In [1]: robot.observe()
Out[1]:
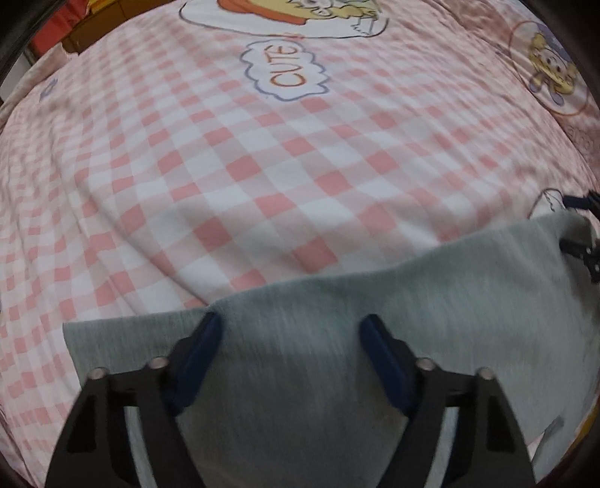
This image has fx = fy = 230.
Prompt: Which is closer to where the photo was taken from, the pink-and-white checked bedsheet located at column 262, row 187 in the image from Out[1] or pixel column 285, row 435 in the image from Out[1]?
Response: pixel column 285, row 435 in the image from Out[1]

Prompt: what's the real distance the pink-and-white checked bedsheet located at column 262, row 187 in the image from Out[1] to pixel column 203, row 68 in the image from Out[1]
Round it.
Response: 18 cm

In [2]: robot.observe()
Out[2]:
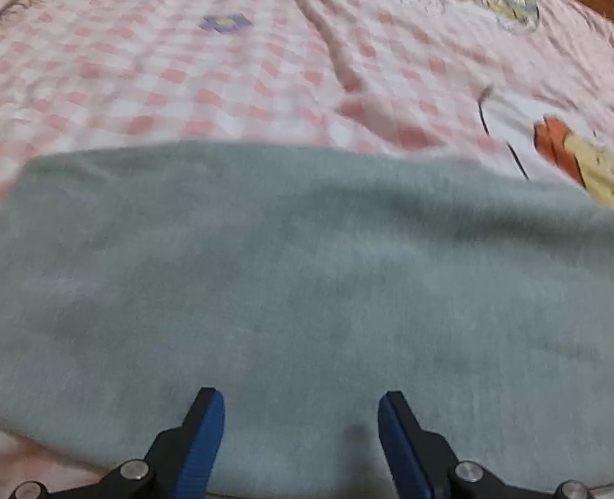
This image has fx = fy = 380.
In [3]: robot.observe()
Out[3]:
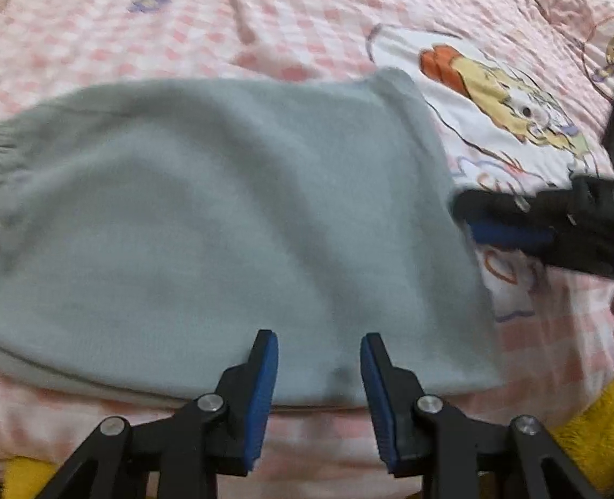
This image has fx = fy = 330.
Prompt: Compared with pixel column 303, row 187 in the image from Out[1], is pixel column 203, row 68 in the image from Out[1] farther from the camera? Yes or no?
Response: yes

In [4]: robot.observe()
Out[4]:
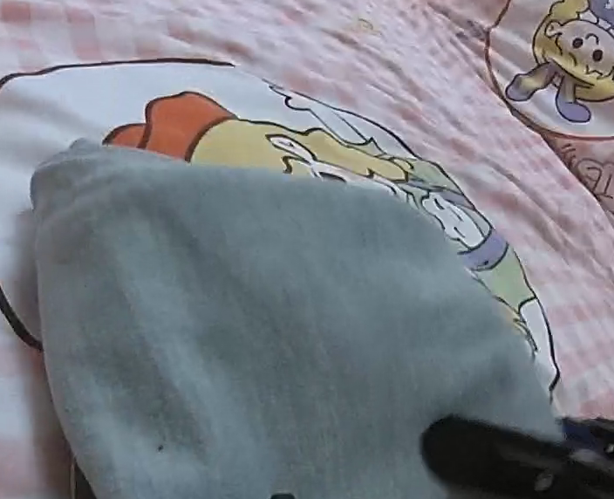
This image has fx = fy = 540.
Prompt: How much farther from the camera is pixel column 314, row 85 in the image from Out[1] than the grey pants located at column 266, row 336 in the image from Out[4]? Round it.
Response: 2 cm

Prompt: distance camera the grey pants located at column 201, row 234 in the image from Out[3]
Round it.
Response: 15 cm

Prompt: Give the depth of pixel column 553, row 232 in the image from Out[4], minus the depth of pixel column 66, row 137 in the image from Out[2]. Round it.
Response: 25 cm

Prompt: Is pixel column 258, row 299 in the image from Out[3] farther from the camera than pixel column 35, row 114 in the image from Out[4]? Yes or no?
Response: no

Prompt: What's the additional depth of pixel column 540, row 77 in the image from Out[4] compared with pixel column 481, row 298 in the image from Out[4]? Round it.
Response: 53 cm

